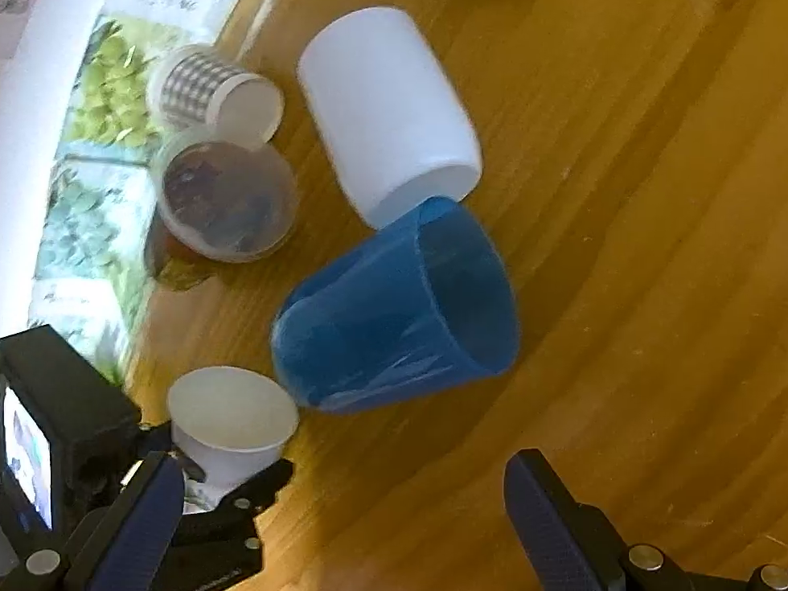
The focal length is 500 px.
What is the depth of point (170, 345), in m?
0.421
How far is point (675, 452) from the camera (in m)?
0.150
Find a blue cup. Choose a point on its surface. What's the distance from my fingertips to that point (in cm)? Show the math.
Where the fingertips would meet: pixel (350, 461), depth ≈ 12.9 cm
Blue cup: pixel (416, 313), depth ≈ 16.1 cm
Ahead = object depth − fingertip depth = 16.1 − 12.9 = 3.2 cm
Right of the fingertips ≈ 2.2 cm
Down from the fingertips ≈ -4.0 cm
Distance = √(ahead² + right² + down²) = √(3.2² + 2.2² + (-4.0)²) = 5.6 cm
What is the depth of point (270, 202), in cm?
28.4
